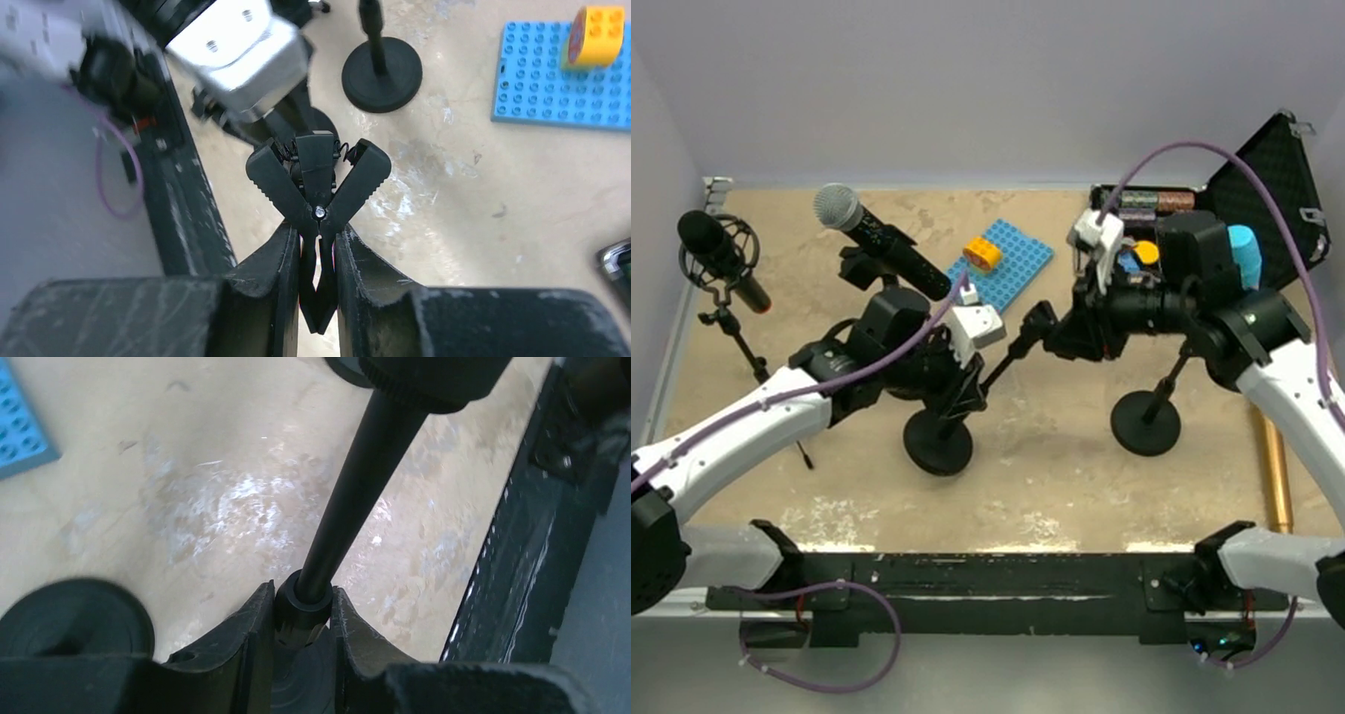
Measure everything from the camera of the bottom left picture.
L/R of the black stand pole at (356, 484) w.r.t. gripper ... right
